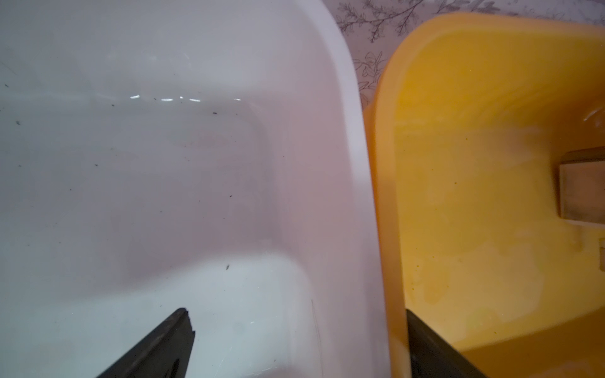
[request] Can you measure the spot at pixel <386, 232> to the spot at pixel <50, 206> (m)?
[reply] 0.168 m
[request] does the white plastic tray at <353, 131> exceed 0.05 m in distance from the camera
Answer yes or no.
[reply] yes
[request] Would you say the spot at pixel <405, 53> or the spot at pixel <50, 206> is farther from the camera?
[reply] the spot at pixel <50, 206>
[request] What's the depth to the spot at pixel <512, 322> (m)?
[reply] 0.170 m
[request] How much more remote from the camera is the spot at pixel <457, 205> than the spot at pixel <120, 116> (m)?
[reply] 0.042 m
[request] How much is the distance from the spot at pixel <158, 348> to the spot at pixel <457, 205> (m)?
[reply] 0.199 m
